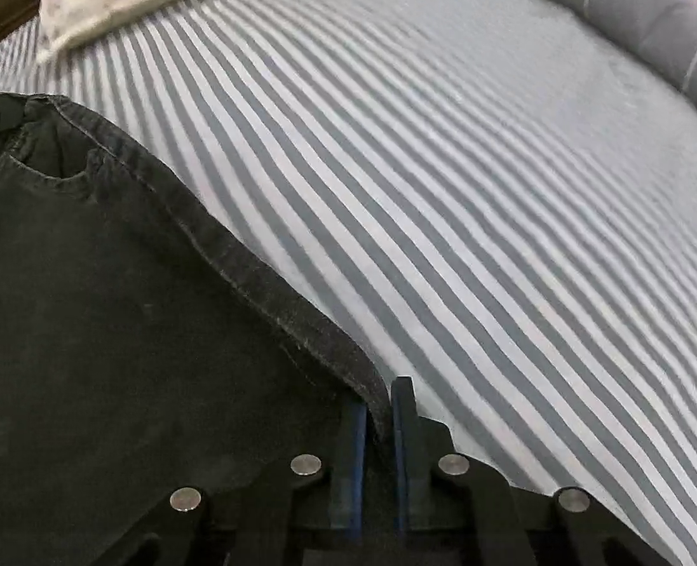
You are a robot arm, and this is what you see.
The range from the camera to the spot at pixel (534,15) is 15.8 in.
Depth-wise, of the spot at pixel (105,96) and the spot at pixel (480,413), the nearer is the spot at pixel (480,413).
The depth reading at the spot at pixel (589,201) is 9.4 in.
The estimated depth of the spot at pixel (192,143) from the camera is 10.0 in.
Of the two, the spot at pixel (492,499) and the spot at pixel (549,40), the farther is the spot at pixel (549,40).
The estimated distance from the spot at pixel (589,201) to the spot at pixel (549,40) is 11.0 in.
